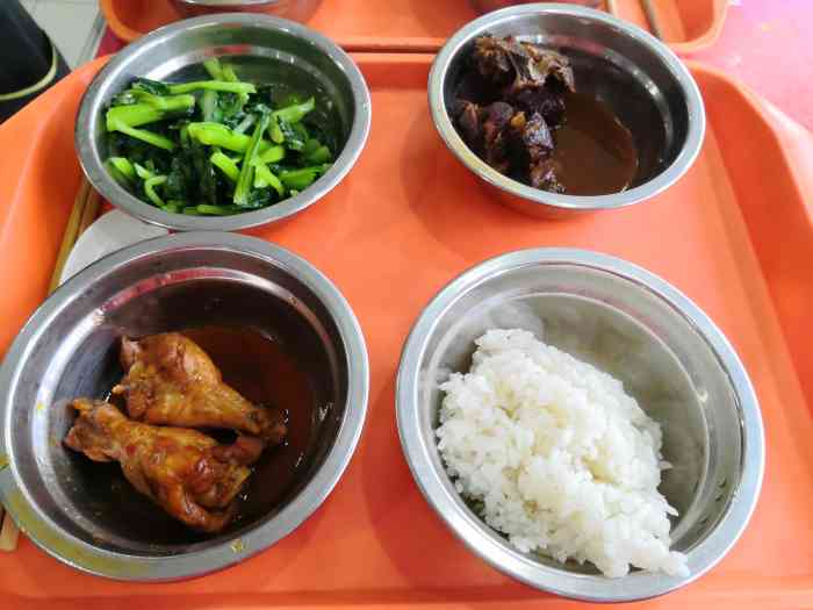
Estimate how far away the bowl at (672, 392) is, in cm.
25.9
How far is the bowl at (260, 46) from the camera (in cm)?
31.9
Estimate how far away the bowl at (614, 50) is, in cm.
33.2
